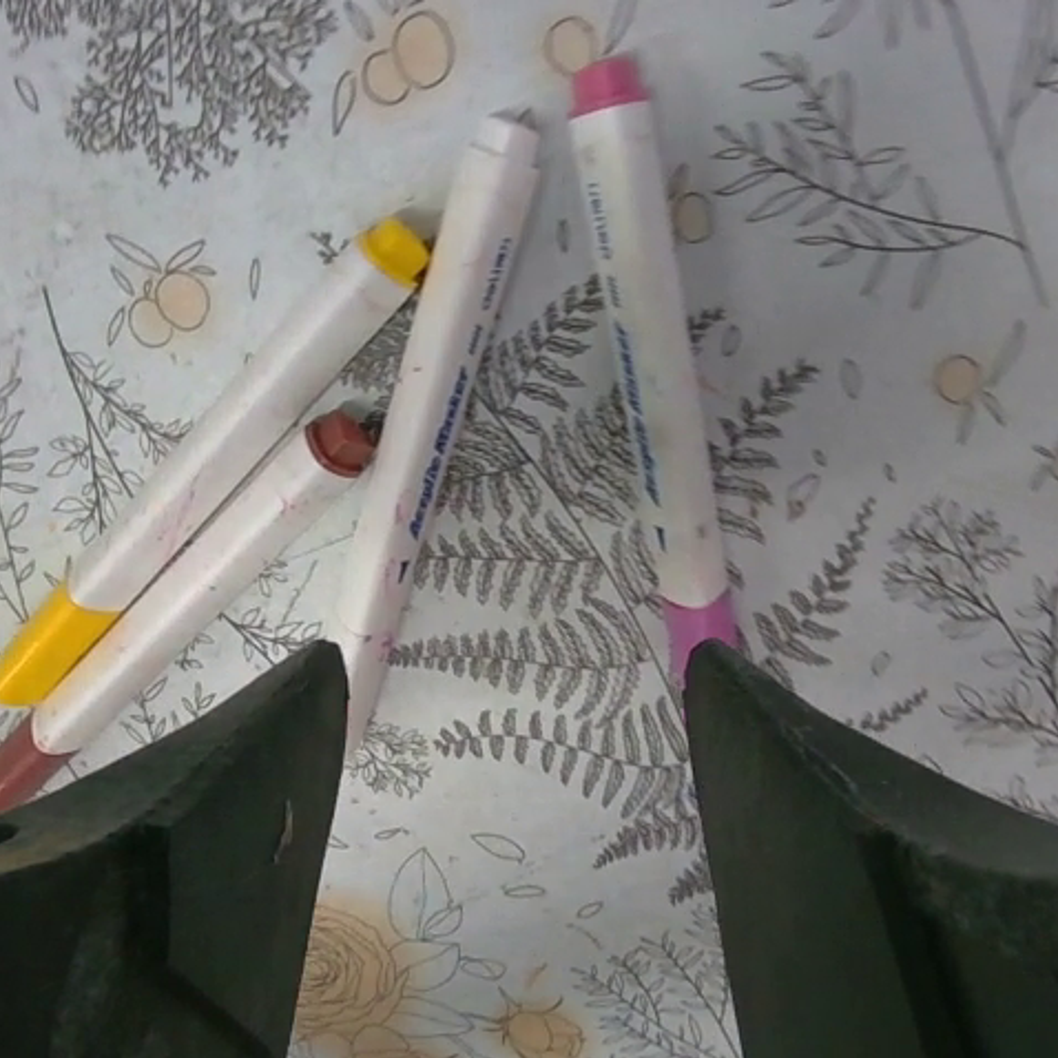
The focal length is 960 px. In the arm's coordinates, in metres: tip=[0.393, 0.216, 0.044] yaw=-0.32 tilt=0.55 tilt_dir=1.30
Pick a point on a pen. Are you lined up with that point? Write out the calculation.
Pen: at (492, 189)
Where the gripper would land: (522, 570)
Offset right in the picture: about -0.003 m
Offset up in the picture: about 0.070 m
Picture right, in the arm's axes = (cos(yaw), sin(yaw)) = (cos(-0.32), sin(-0.32)) = (0.949, -0.315)
Picture up, in the arm's axes = (-sin(yaw), cos(yaw)) = (0.315, 0.949)
Move = offset right * picture right + offset up * picture up = -0.003 * (0.949, -0.315) + 0.070 * (0.315, 0.949) = (0.019, 0.067) m
New position = tip + move = (0.393, 0.216) + (0.019, 0.067) = (0.412, 0.283) m
Distance to move = sqrt(0.019^2 + 0.067^2) = 0.070 m
Lined up (within 0.02 m)? 0.070 >= 0.02, so no
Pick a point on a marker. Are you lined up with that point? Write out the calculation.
Marker: at (368, 282)
Where the gripper would land: (522, 570)
Offset right in the picture: about -0.024 m
Offset up in the picture: about 0.055 m
Picture right, in the arm's axes = (cos(yaw), sin(yaw)) = (cos(-0.32), sin(-0.32)) = (0.949, -0.315)
Picture up, in the arm's axes = (-sin(yaw), cos(yaw)) = (0.315, 0.949)
Move = offset right * picture right + offset up * picture up = -0.024 * (0.949, -0.315) + 0.055 * (0.315, 0.949) = (-0.005, 0.060) m
New position = tip + move = (0.393, 0.216) + (-0.005, 0.060) = (0.388, 0.276) m
Distance to move = sqrt((-0.005)^2 + 0.060^2) = 0.060 m
Lined up (within 0.02 m)? 0.060 >= 0.02, so no
